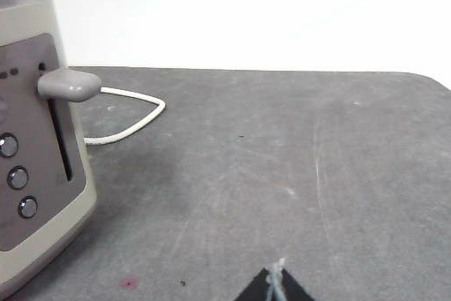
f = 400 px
Operator: The toaster — depth? (Unit: inches) Answer in a sentence.
Robot: That's 10.1 inches.
Operator: In image terms, is the toaster left of the end effector?
Robot: yes
Operator: Figure out whether the grey lever button at 66,85 lies left or right of the hand. Answer in a sentence.
Robot: I'd say left.
